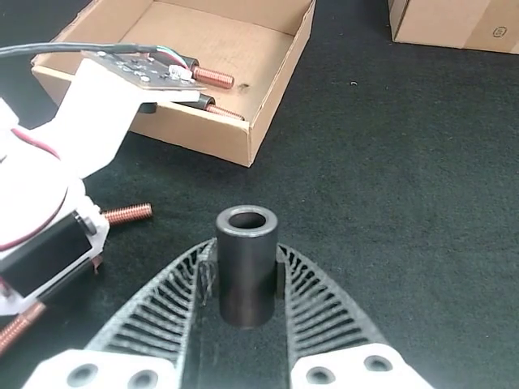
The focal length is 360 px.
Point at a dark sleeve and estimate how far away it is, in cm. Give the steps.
Pixel: (245, 287)
Opposite edges: (246, 205), (246, 328)
Size in pixels = 328 - 205 = 123 px
Real size: about 4.2 cm
Depth = focal length * real size / size in pixels = 360 * 4.2 / 123 = 12.3 cm
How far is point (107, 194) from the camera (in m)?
0.24
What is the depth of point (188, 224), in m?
0.23
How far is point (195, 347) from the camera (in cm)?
9.3
